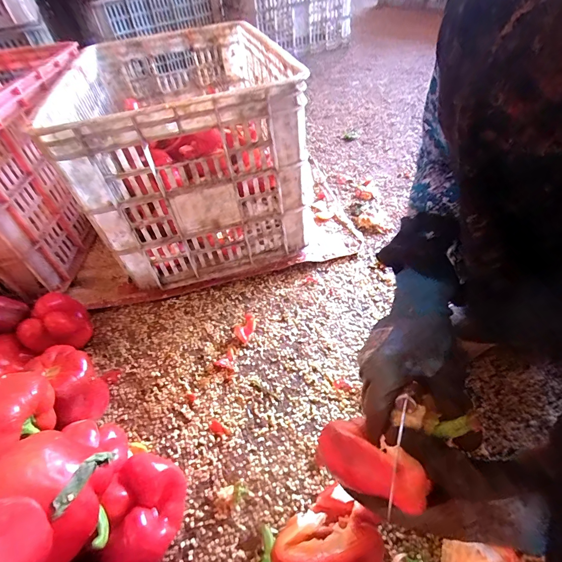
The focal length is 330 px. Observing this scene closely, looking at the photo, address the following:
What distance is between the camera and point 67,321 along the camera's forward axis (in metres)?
0.494

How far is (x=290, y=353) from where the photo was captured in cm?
49.8

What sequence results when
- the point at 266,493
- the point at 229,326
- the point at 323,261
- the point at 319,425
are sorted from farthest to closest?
the point at 323,261 → the point at 229,326 → the point at 319,425 → the point at 266,493

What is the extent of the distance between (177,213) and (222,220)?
0.230 ft

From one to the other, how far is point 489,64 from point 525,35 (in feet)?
0.054

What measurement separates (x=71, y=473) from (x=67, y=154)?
1.140ft

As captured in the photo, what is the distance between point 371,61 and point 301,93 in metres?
1.221

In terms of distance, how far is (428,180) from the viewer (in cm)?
35.6

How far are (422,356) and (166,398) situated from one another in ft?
1.157

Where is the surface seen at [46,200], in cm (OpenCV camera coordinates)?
(-41.1, -14.2, 57.9)

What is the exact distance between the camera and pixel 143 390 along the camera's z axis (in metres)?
0.477

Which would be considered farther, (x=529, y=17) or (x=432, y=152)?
(x=432, y=152)

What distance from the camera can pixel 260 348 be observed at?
509 millimetres

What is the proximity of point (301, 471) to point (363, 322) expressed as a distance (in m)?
0.234

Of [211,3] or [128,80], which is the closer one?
[128,80]

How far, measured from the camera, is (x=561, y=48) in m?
0.136

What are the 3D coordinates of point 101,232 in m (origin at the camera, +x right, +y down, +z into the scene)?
(-0.264, -0.072, 0.487)

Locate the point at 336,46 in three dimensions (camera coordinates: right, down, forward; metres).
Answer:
(0.263, -1.107, 1.557)

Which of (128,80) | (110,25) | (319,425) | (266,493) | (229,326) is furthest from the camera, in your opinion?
(110,25)

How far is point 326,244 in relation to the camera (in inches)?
25.27

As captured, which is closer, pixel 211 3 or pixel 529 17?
pixel 529 17

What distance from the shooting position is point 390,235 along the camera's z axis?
65.3 centimetres

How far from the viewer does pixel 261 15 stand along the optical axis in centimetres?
136.5
